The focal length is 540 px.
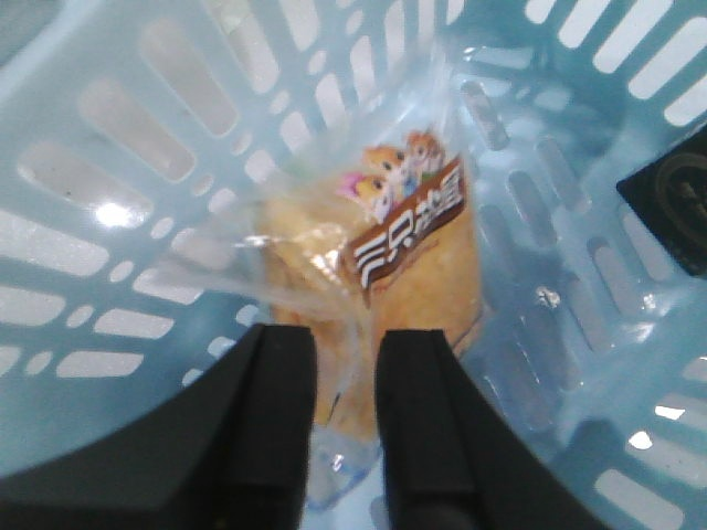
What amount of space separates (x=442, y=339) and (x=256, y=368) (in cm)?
3.8

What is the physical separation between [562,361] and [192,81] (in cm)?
19.6

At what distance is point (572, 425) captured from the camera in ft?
0.793

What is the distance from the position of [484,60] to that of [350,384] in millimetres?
189

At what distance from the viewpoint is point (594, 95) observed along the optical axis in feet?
0.860

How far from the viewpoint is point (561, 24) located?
0.806 feet

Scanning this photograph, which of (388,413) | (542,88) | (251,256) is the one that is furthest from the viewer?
(542,88)

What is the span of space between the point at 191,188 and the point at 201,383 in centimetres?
10.8

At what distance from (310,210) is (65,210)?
0.065m

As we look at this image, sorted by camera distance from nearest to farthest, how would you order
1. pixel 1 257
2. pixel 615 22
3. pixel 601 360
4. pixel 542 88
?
pixel 1 257 < pixel 615 22 < pixel 601 360 < pixel 542 88

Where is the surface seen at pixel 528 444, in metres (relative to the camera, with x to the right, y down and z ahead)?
(0.077, 0.090, 0.241)

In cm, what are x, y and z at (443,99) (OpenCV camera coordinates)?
(4.5, -7.1, 27.4)

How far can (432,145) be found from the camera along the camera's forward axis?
155 mm

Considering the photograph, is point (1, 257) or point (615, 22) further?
point (615, 22)

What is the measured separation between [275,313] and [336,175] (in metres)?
0.047

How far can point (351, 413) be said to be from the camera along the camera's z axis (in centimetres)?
16.8

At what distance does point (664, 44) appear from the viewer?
214mm

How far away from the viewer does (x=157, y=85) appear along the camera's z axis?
14.0 cm

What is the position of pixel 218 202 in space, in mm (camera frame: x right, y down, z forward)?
(-51, -14, 203)

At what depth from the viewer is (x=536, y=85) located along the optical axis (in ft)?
0.894

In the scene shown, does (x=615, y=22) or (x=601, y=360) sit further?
(x=601, y=360)

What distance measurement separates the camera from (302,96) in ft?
0.652
